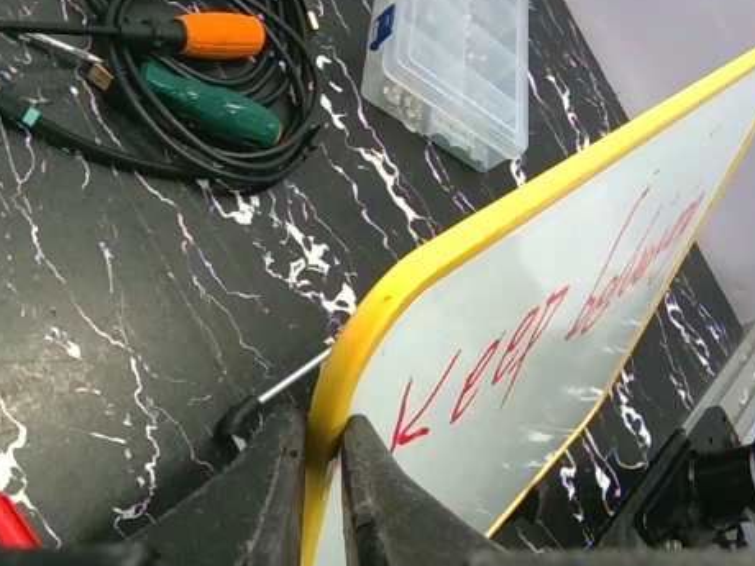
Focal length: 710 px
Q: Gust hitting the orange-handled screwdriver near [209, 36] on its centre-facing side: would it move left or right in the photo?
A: left
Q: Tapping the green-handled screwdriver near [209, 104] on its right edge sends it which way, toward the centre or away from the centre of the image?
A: away from the centre
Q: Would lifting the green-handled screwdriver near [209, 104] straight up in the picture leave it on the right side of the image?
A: no
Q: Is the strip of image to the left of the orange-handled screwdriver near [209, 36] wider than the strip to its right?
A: no
